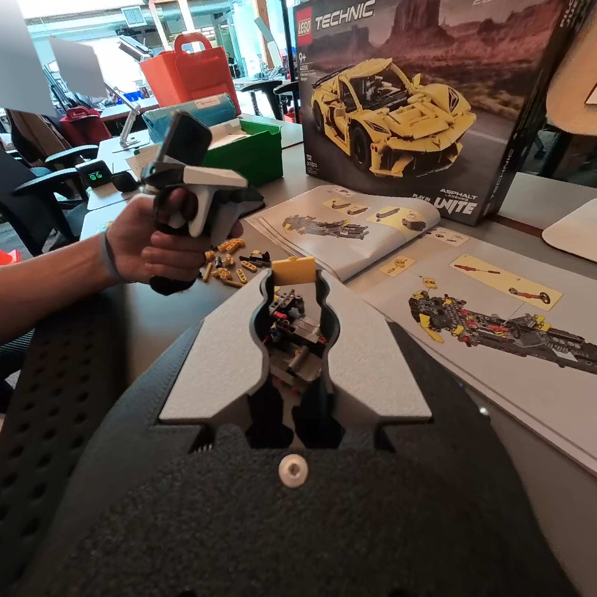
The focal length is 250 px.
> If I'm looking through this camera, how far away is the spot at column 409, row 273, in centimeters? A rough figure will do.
Around 30 centimeters
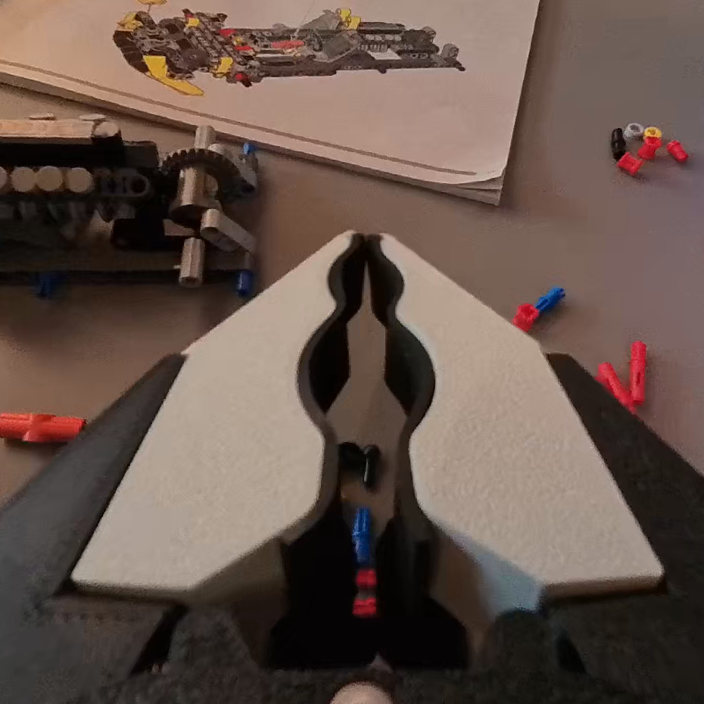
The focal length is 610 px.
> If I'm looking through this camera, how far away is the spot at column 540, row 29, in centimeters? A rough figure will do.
Around 31 centimeters
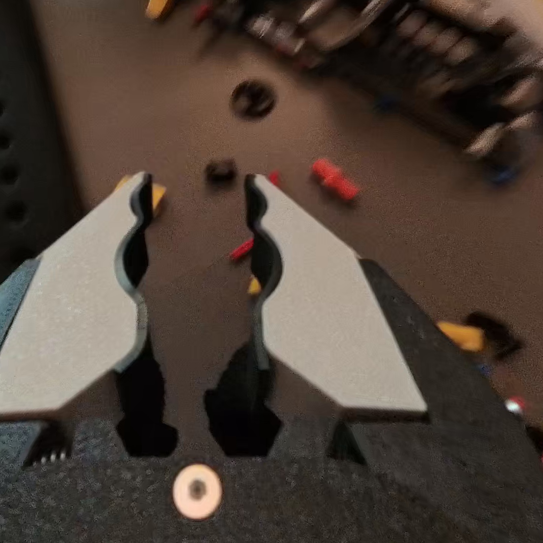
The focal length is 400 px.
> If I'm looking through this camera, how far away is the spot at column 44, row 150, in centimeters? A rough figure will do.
Around 18 centimeters
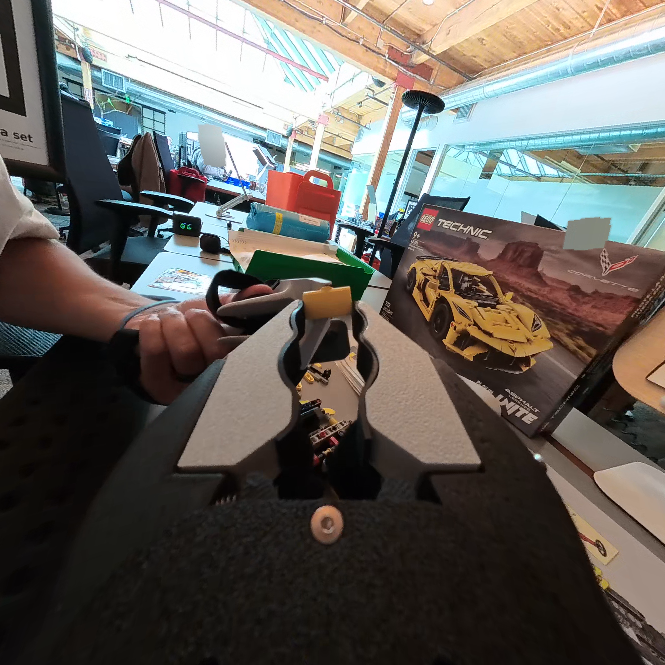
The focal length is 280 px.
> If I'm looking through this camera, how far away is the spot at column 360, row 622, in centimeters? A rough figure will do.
Around 4 centimeters
